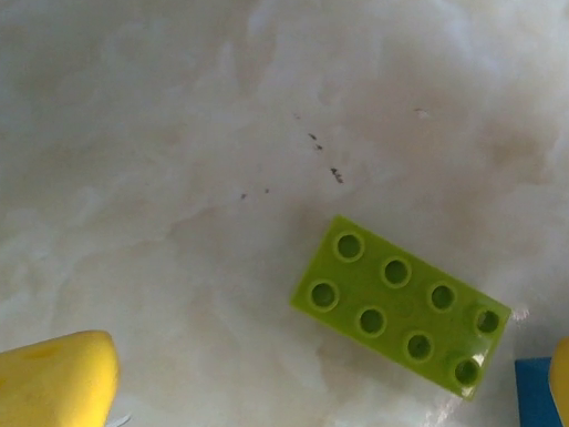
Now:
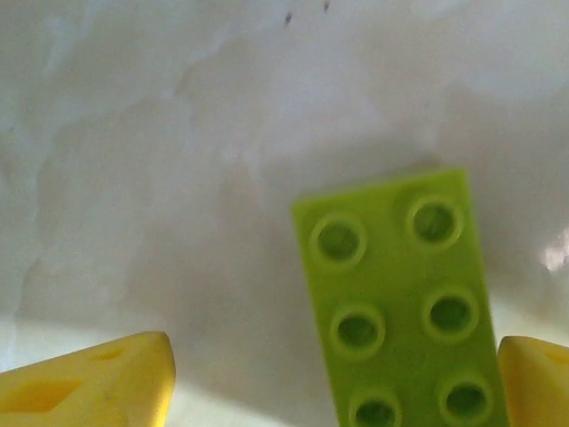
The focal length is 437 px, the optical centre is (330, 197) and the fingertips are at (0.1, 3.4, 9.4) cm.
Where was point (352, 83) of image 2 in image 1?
[282, 238]
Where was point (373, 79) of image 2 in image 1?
[295, 235]
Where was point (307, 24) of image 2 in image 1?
[255, 201]
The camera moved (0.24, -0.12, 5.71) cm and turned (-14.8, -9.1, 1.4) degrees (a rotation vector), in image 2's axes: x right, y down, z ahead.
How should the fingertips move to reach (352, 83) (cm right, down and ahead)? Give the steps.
Same point in image 1: (282, 238)
Lens distortion: small
Corrected for the turn = (282, 238) rotated by (14.8, 9.1, -1.4) degrees = (352, 124)
Parallax in y = 124 - 83 = 41 px
Pixels from centre = 124 - 197 = -73 px
Depth = (focal length * move down - pixels from centre * move ahead) / parallax = (437 * (-0.12) - (-73) * 5.71) / 41 = (-52.44 - (-416.83)) / 41 = 364.39 / 41 = 8.9 cm
Right of the camera = (x - centre x) * depth / focal length = (352 - 330) * 8.9 / 437 = 0.4 cm
Down from the camera = (y - centre y) * depth / focal length = (83 - 197) * 8.9 / 437 = -2.3 cm
From the fingertips = (right, down, depth) - fingertips = (0.4, -2.3, 8.9) - (0.1, 3.4, 9.4) = (0.3, -5.7, -0.5) cm
Would the fingertips close on that exact spot? no
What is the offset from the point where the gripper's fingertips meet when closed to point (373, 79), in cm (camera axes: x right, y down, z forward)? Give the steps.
Same point in image 1: (295, 235)
Lens distortion: small
Corrected for the turn = (295, 235) rotated by (14.8, 9.1, -1.4) degrees = (364, 121)
Parallax in y = 121 - 79 = 42 px
Pixels from centre = 121 - 197 = -76 px
Depth = (focal length * move down - pixels from centre * move ahead) / parallax = (437 * (-0.12) - (-76) * 5.71) / 42 = (-52.44 - (-433.96)) / 42 = 381.52 / 42 = 9.1 cm
Right of the camera = (x - centre x) * depth / focal length = (373 - 330) * 9.1 / 437 = 0.9 cm
Down from the camera = (y - centre y) * depth / focal length = (79 - 197) * 9.1 / 437 = -2.5 cm
From the fingertips = (right, down, depth) - fingertips = (0.9, -2.5, 9.1) - (0.1, 3.4, 9.4) = (0.8, -5.9, -0.3) cm
Would the fingertips close on that exact spot? no
